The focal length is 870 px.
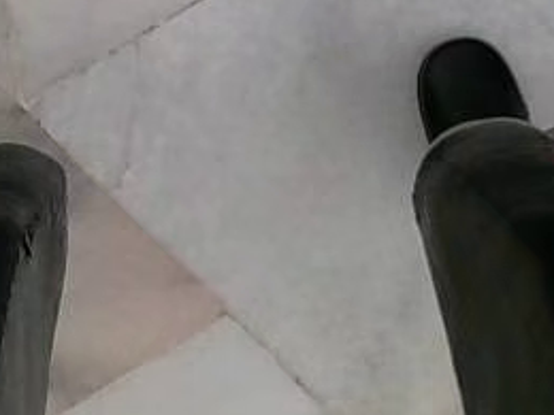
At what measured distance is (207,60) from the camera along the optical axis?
25.63 inches

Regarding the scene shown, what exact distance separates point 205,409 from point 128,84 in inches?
10.63

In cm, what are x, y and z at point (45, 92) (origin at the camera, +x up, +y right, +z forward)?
(9.0, -18.0, 66.2)

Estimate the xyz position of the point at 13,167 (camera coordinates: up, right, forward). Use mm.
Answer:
(4, -27, 87)

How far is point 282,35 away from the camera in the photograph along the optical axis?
25.39 inches

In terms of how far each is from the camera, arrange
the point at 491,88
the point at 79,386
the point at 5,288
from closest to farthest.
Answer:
the point at 5,288
the point at 491,88
the point at 79,386

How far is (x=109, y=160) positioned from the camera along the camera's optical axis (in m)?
0.673

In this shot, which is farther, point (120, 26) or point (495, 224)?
point (120, 26)

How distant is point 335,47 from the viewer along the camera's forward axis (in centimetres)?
64.6

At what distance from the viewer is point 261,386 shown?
709 mm

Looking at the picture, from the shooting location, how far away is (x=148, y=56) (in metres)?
0.652

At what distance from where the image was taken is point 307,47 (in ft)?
2.120

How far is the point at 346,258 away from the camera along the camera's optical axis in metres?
0.680

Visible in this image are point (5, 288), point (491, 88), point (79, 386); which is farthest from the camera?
point (79, 386)

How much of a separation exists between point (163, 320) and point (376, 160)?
211mm

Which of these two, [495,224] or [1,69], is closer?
[495,224]

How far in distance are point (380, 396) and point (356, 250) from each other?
0.119 metres

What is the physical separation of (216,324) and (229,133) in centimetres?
15.4

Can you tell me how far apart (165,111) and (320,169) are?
126 millimetres

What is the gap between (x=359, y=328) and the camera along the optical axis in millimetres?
692

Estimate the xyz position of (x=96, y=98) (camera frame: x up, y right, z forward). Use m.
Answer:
(0.084, -0.139, 0.662)

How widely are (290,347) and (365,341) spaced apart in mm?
58
